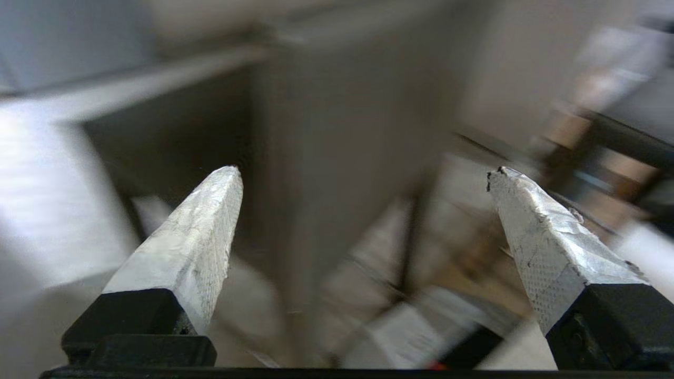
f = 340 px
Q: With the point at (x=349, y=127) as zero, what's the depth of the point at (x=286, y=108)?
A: -5.2 centimeters
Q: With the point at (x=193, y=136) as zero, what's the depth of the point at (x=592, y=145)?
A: 14.7 centimeters
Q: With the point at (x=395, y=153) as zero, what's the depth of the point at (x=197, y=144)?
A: 12.2 centimeters
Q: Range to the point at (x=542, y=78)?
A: 115.3 centimeters
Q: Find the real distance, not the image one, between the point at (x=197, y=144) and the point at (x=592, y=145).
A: 66.6 centimeters
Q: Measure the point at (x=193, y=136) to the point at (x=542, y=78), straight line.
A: 117.1 centimeters
